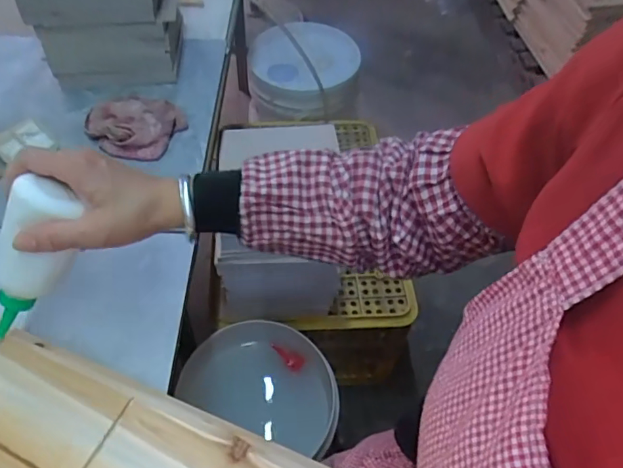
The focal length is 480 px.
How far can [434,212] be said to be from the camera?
0.350 m

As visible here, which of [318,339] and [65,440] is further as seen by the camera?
[318,339]

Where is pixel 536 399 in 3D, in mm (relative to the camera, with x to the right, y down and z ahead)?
(89, 66, 198)

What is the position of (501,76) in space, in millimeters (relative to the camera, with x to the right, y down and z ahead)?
(662, -551, 1737)

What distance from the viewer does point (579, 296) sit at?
0.699ft

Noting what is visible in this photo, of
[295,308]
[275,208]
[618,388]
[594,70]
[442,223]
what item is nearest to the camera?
[618,388]

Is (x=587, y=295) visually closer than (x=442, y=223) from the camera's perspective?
Yes

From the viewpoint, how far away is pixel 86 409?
385mm

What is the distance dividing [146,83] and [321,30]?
736 millimetres

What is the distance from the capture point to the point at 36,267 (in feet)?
1.249

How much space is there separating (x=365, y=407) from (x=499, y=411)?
98.6 cm

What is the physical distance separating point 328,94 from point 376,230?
93.4 cm

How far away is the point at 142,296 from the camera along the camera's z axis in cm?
50.2

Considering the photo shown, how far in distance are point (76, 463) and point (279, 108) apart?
1072 millimetres

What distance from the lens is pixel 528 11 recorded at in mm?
1767

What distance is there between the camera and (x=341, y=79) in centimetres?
125.1

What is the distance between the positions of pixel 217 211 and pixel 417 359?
0.921 metres

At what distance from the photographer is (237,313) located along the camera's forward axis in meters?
0.868

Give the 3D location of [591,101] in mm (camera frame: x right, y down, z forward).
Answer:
(128, -61, 231)

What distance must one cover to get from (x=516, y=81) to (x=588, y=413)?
5.385ft

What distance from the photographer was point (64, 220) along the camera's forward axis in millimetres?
356

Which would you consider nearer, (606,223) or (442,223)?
(606,223)

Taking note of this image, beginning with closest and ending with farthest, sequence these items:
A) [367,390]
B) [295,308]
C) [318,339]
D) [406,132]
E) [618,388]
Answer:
[618,388], [295,308], [318,339], [367,390], [406,132]
